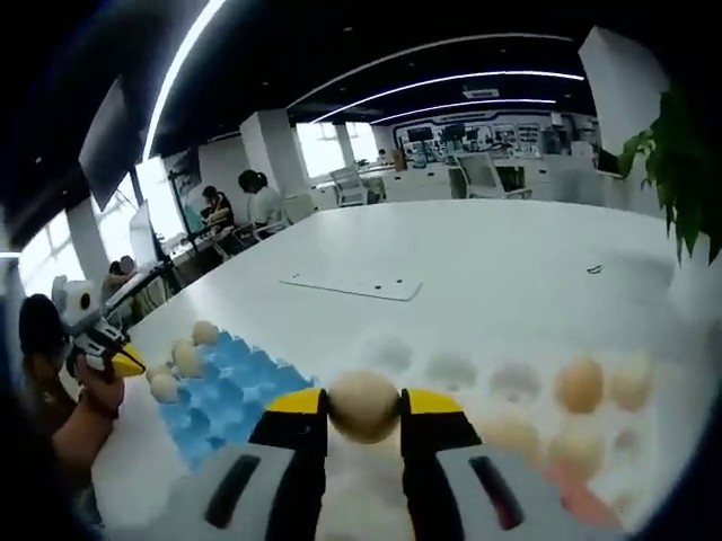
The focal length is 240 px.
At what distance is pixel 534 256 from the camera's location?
0.320 m

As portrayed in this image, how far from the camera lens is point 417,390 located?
0.105 meters

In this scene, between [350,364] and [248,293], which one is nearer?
[350,364]

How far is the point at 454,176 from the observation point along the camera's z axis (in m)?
2.178

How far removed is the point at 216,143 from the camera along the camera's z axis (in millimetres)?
3480

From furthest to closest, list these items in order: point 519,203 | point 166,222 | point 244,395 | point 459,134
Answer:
point 459,134 > point 166,222 > point 519,203 > point 244,395

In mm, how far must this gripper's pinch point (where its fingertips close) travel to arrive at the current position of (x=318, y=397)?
45

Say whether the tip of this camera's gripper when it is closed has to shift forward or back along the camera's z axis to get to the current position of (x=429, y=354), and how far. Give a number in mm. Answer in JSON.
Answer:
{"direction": "forward", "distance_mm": 58}

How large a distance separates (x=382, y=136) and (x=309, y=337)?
6.668m

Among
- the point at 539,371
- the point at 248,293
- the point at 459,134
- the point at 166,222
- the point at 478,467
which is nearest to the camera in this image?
the point at 478,467

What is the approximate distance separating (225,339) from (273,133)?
4486 mm

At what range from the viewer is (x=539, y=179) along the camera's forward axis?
1.516 meters

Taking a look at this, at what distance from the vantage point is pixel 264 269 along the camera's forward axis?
56.5cm

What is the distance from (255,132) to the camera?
3.377 meters

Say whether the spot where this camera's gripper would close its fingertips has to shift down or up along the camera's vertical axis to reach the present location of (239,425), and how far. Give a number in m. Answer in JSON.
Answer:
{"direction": "down", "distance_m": 0.068}

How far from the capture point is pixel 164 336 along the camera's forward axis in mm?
381

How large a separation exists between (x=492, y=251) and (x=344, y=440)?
0.367m

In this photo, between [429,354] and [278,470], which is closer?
[278,470]

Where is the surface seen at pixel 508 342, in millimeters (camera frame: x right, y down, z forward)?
(142, 61, 199)

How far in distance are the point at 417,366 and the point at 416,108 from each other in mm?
6710

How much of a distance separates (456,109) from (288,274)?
669.3 centimetres

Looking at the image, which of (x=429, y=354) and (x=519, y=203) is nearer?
(x=429, y=354)

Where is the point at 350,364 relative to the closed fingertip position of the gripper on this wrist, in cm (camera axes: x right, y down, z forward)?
(-2.3, 1.7, 6.7)

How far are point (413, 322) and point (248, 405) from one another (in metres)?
0.194

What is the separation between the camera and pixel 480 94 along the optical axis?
3.771 meters

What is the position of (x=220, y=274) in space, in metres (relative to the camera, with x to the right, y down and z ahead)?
(-0.455, -0.019, 0.656)

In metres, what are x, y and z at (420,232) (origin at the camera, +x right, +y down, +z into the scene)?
(0.128, -0.109, 0.529)
